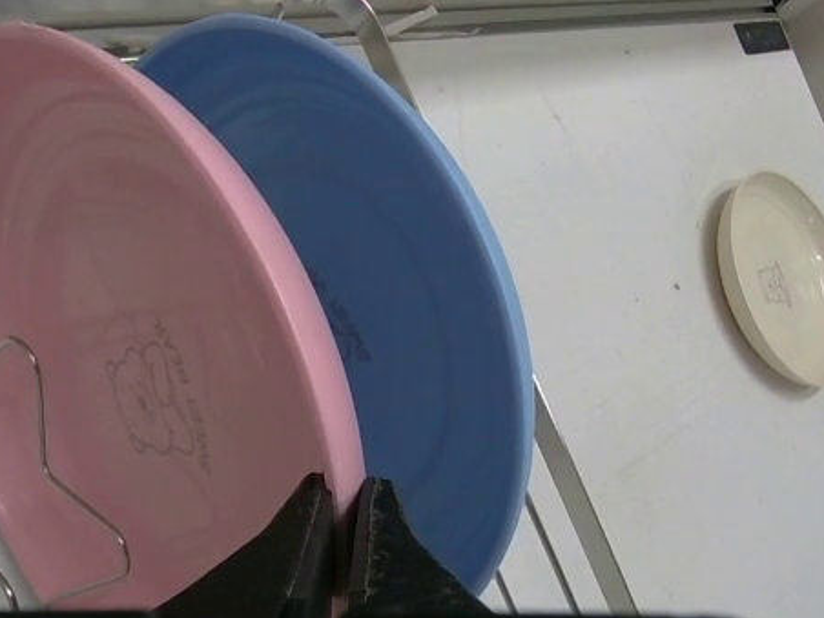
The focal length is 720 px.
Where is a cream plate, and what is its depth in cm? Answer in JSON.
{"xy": [779, 252], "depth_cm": 65.7}
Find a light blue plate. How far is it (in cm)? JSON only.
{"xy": [385, 223], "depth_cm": 18.5}
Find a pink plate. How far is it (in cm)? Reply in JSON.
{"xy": [86, 225], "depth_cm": 18.2}
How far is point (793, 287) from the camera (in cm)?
65.8
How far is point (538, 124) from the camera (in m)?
0.511
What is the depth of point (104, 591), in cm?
21.9
